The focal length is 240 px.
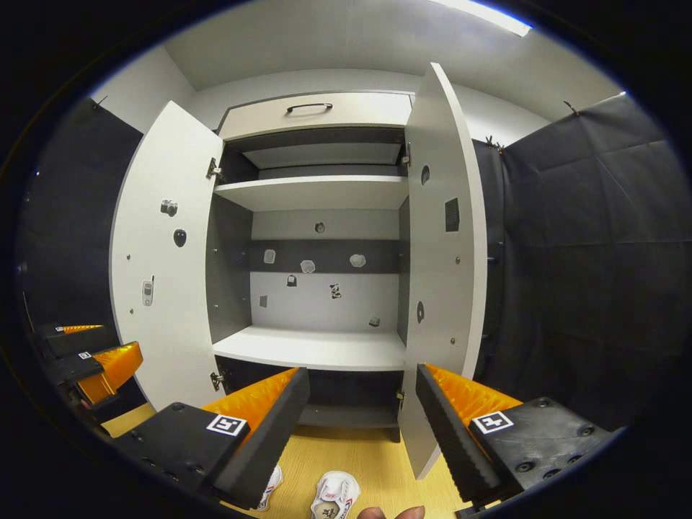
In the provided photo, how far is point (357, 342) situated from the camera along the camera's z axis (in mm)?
596

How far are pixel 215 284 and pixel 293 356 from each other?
282mm

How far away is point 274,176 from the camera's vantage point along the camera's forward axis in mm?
731

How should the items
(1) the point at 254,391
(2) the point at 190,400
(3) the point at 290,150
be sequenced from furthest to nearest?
1. (3) the point at 290,150
2. (2) the point at 190,400
3. (1) the point at 254,391

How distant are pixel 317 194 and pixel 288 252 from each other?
0.265m

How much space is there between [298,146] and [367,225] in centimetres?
35.6

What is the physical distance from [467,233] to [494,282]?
3.203 feet

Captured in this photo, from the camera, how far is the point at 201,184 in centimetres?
41.4

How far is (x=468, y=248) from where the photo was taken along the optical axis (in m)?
0.194

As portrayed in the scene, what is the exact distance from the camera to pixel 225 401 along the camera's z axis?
87mm

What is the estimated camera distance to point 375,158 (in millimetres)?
661

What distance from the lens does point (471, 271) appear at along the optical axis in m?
0.187

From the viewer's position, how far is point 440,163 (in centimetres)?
25.7

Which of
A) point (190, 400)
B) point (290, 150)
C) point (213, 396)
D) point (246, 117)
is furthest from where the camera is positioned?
point (290, 150)

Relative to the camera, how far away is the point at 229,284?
0.599 meters

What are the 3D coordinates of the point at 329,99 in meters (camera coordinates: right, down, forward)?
(-0.051, -0.467, 0.457)

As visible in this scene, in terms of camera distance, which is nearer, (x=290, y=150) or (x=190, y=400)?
(x=190, y=400)

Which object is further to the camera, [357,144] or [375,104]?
[357,144]

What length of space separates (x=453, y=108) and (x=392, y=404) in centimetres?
72.4

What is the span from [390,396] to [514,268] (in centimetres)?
86.2

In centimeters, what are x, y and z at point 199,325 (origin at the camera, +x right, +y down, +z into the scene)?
(-33.1, 16.3, 42.2)

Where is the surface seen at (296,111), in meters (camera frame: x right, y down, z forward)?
(-0.129, -0.419, 0.457)

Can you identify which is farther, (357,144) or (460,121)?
(357,144)
